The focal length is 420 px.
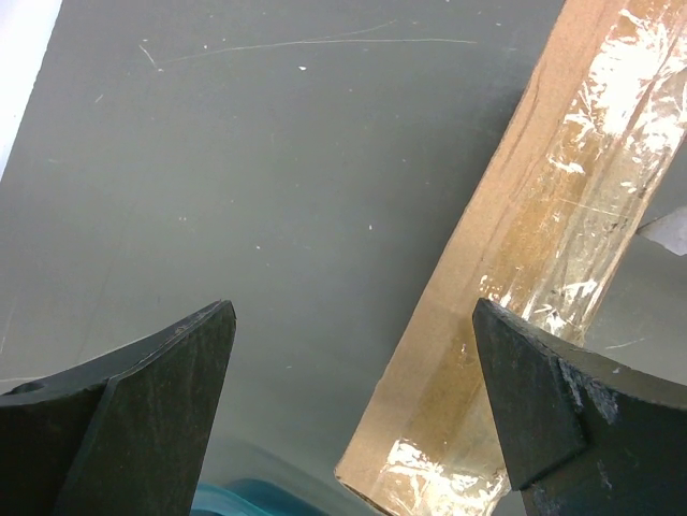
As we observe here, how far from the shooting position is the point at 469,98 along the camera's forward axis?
346 millimetres

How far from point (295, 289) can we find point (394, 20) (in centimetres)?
25.2

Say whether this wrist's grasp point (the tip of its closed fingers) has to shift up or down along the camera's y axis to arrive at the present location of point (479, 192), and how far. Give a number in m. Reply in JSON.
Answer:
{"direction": "up", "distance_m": 0.045}

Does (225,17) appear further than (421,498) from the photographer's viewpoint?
Yes

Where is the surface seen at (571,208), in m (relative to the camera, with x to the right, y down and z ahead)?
(0.084, -0.019, 0.156)

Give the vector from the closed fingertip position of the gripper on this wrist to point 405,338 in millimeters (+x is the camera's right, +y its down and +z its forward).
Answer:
(22, 13, 20)

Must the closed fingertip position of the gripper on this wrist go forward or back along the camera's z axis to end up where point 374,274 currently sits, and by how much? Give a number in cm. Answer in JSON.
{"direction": "forward", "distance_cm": 21.3}

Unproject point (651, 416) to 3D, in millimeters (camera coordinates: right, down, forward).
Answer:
(44, 23, 60)

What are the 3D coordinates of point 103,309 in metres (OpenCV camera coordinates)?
(-0.255, 0.052, 0.432)

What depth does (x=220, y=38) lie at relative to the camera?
408 mm

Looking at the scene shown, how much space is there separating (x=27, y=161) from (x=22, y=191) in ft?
0.11

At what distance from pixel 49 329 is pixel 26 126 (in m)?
0.23

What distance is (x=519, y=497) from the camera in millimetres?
323

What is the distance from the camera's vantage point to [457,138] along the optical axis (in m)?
0.35

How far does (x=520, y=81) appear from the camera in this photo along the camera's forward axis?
33.7 cm

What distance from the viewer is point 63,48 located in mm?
457

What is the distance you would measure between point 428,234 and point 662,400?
0.947 feet

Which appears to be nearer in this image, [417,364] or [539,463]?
[539,463]

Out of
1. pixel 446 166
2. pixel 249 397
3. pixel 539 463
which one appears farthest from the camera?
pixel 249 397

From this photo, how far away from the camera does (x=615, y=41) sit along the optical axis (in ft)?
0.50

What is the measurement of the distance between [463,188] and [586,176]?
7.57 inches

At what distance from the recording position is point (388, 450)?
17.1cm

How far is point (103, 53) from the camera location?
44.3 centimetres

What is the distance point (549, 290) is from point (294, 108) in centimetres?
30.1

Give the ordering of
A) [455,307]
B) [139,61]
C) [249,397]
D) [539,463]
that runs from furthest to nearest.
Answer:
[139,61], [249,397], [455,307], [539,463]

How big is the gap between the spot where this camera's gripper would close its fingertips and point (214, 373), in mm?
50
